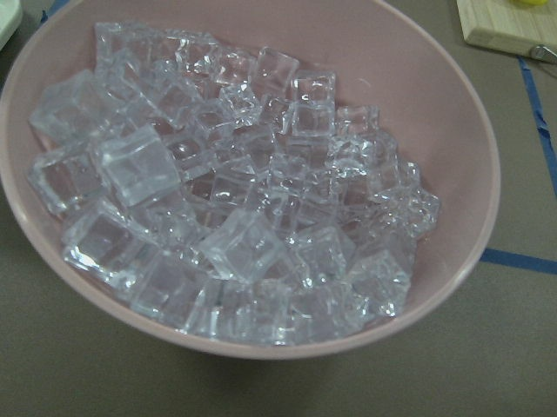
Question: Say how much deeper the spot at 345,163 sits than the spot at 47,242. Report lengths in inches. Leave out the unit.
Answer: 3.5

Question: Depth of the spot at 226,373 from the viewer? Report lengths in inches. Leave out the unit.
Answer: 8.0

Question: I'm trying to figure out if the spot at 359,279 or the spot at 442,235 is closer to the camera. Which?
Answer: spot at 359,279

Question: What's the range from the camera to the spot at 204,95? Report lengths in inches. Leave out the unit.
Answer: 8.6

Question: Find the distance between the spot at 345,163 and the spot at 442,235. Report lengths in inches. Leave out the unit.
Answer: 2.4

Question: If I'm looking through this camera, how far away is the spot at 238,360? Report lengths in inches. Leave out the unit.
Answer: 8.2

